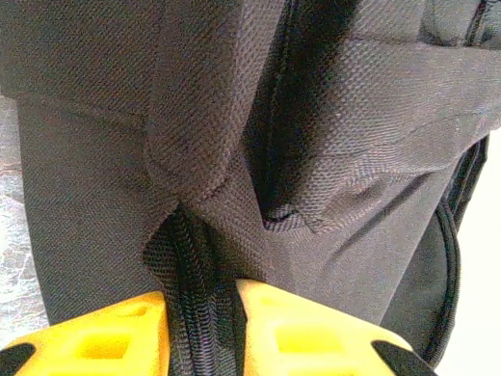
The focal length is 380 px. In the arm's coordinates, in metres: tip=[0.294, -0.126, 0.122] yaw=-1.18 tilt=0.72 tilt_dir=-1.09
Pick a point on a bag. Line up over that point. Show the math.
Bag: at (243, 69)
Going straight down, the gripper lands at: (201, 300)
Gap right in the image ≈ 0.005 m
Gap up in the image ≈ 0.056 m
Image right, in the arm's axes = (cos(yaw), sin(yaw)) = (cos(-1.18), sin(-1.18)) = (0.381, -0.925)
Image up, in the arm's axes = (-sin(yaw), cos(yaw)) = (0.925, 0.381)
Move = gap right × image right + gap up × image up = 0.005 × (0.381, -0.925) + 0.056 × (0.925, 0.381) = (0.054, 0.017) m
New position = tip + move = (0.294, -0.126) + (0.054, 0.017) = (0.348, -0.109) m
Distance to move = √(0.054² + 0.017²) = 0.057 m
Lined up to begin with (within 0.02 m)? 0.057 ≥ 0.02, so no
